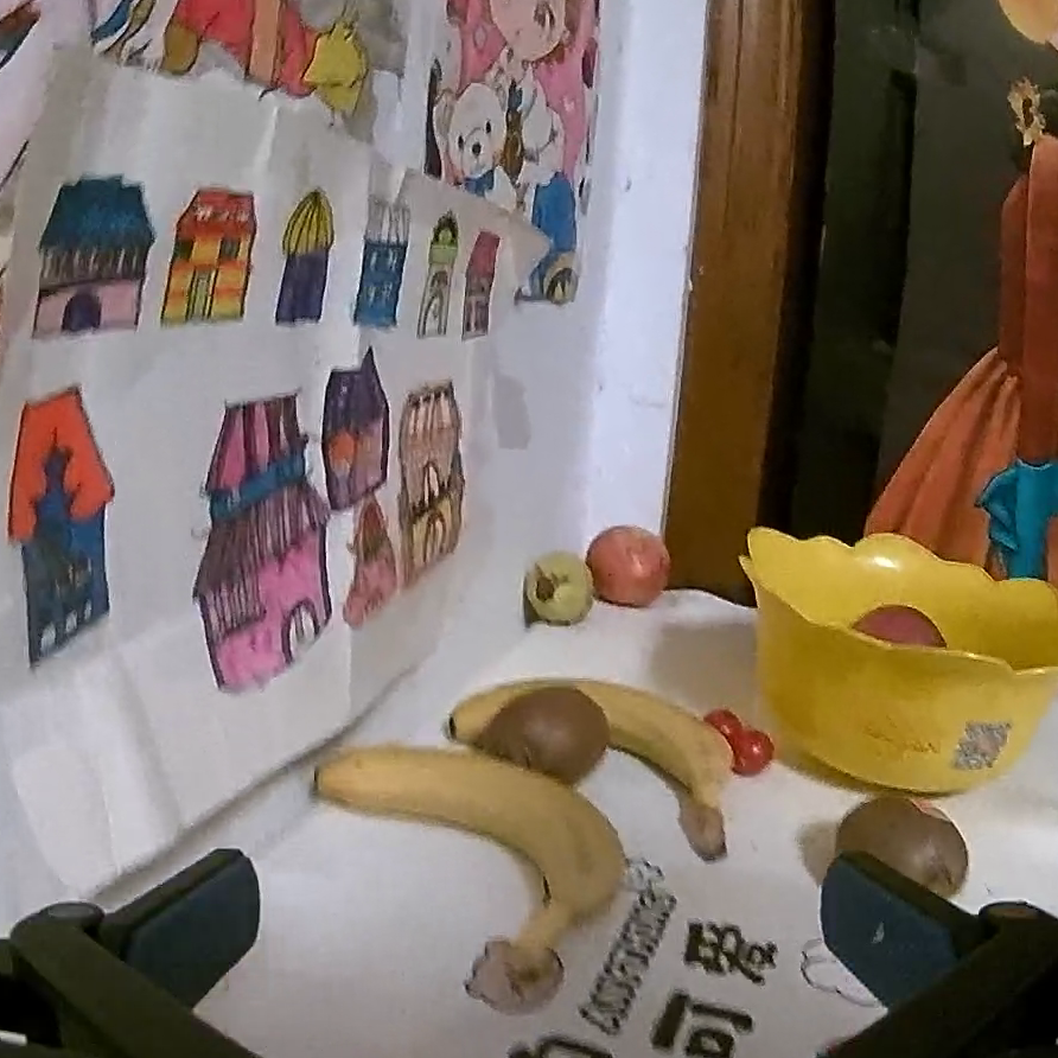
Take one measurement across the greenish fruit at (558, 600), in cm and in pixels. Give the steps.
Real span ≈ 5.4 cm
Opposite edges: (555, 553), (560, 626)
Apparent span = √((560 - 555)² + (626 - 553)²) = 73 px
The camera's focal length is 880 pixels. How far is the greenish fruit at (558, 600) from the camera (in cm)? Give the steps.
Distance from the camera = focal length · real span / apparent span = 880 · 5.4 / 73 = 65.1 cm
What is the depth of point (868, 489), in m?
0.938
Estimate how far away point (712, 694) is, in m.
0.558
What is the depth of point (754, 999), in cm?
30.3
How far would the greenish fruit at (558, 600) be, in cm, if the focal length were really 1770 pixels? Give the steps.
Distance from the camera = focal length · real span / apparent span = 1770 · 5.4 / 73 = 130.9 cm
